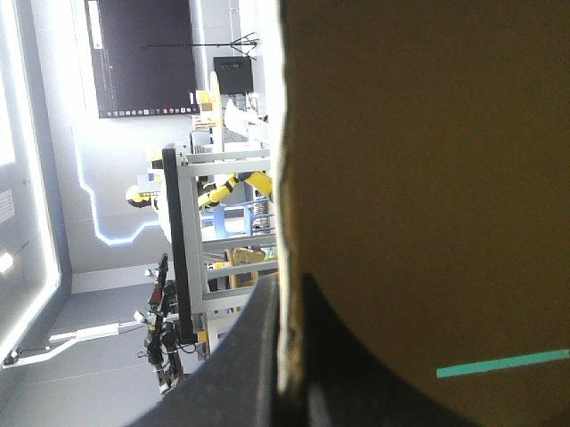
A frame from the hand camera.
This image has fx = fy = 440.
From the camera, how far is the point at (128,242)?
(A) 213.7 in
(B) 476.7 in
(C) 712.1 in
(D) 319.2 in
A
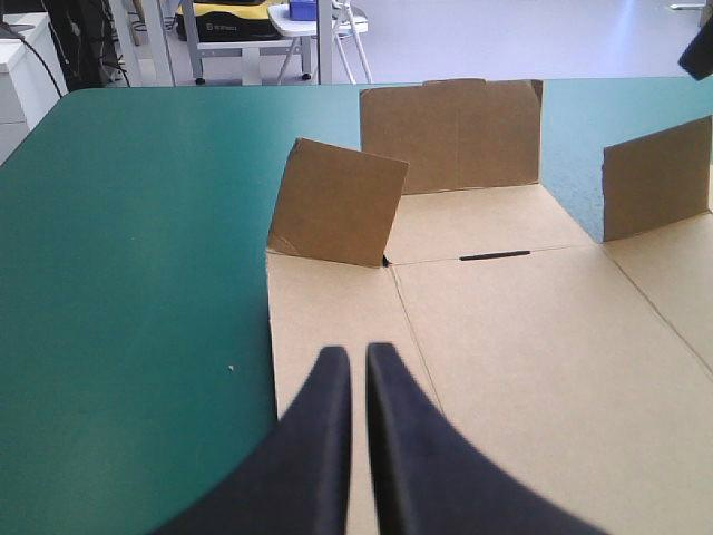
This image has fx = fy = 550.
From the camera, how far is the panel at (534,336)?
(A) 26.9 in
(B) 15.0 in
B
